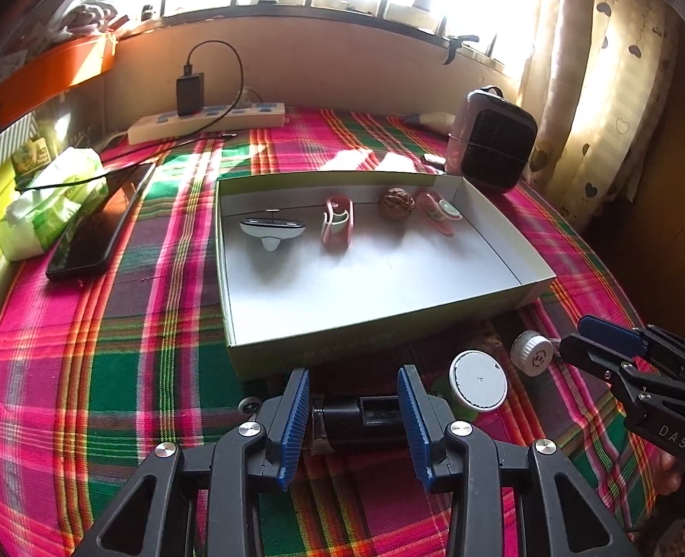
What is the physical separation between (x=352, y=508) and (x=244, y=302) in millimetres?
128

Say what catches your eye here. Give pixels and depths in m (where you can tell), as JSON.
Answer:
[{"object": "tissue pack", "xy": [46, 202]}, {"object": "pink case", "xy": [441, 211], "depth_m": 0.246}, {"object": "shallow box", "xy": [378, 343], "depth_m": 0.150}, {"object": "pink clip", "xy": [338, 219], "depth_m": 0.219}, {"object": "walnut", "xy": [394, 202], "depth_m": 0.233}, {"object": "grey-white gadget", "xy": [273, 228], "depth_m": 0.181}]

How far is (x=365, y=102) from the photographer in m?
0.517

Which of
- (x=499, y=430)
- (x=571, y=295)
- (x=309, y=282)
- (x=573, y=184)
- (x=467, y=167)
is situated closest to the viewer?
(x=499, y=430)

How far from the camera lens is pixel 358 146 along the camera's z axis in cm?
37.4

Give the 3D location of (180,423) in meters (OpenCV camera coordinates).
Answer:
(-0.082, 0.070, 0.114)

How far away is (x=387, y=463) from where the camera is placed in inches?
4.63

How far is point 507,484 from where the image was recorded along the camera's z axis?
0.056 metres

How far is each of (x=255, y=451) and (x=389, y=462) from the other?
80 mm

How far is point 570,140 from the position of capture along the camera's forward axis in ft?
1.881

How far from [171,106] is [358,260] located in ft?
1.643

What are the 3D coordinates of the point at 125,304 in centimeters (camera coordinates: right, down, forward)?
(-14.4, 1.4, 15.2)

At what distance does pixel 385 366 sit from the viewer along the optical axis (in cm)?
15.6

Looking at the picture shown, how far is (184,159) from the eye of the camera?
0.290m

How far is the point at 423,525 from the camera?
3.77 inches

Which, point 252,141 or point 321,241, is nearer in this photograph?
point 321,241

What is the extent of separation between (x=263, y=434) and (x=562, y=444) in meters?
0.189

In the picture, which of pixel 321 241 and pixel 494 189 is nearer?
pixel 321 241
